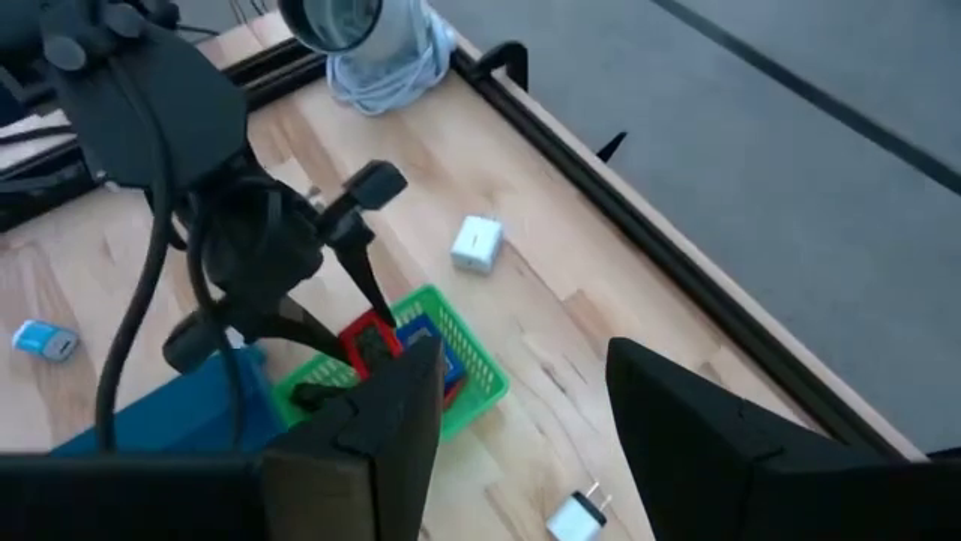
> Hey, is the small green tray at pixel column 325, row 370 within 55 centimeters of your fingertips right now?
Yes
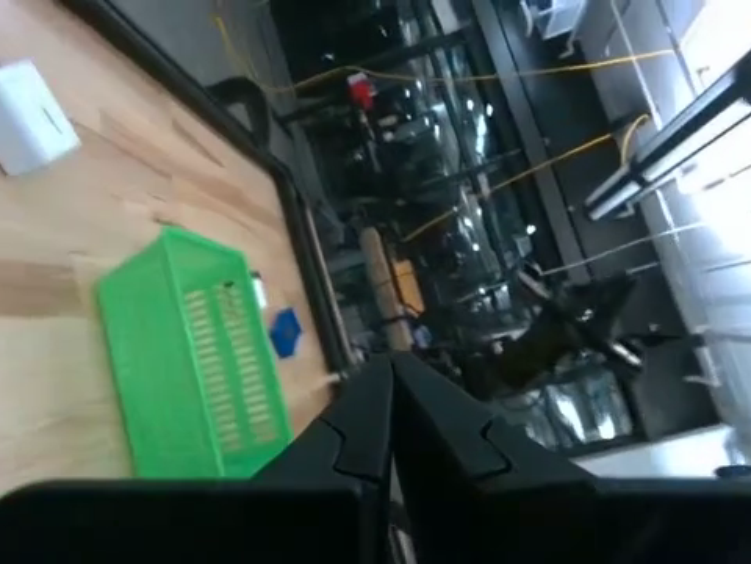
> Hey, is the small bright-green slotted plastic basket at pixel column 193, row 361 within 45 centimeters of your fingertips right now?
Yes
